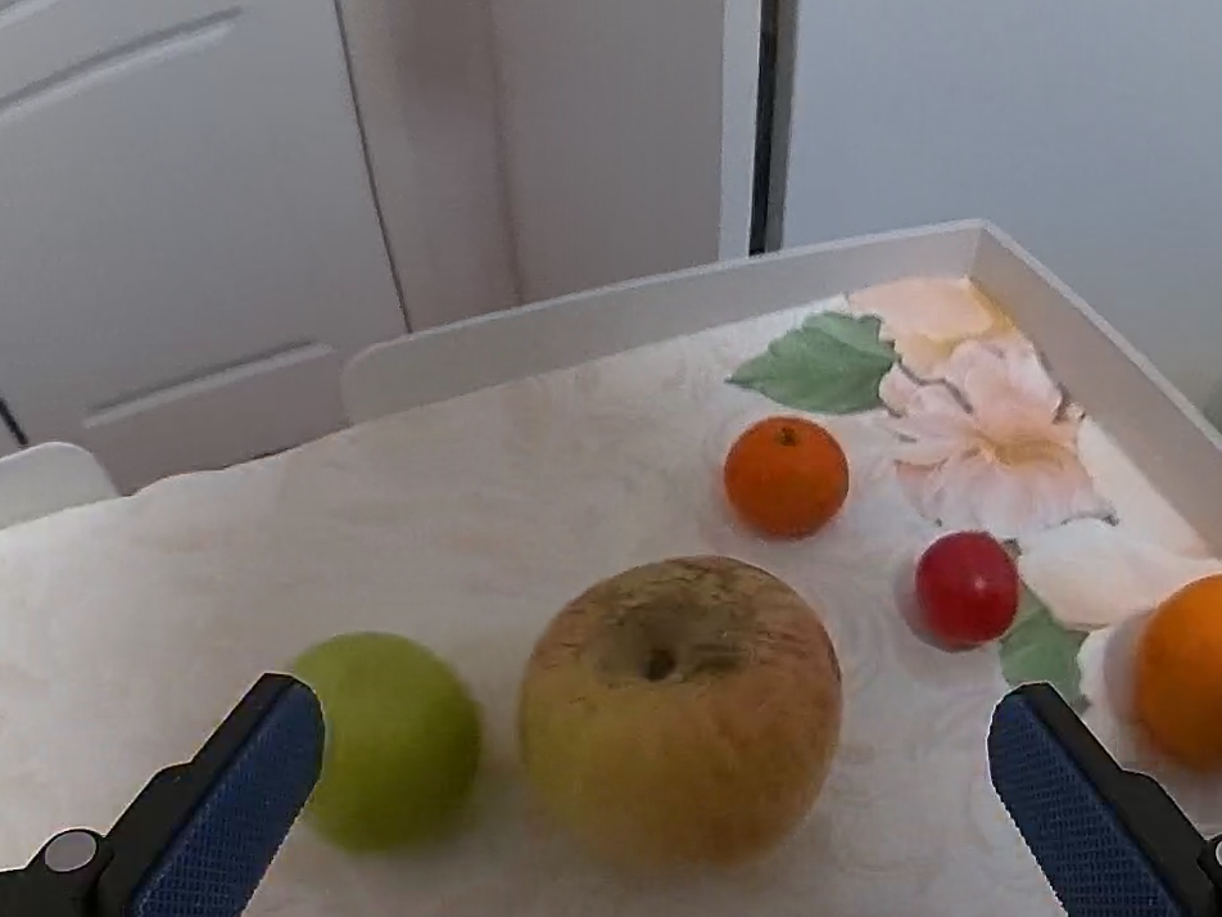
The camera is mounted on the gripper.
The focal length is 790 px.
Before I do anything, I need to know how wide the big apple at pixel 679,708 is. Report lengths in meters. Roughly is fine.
0.07 m.

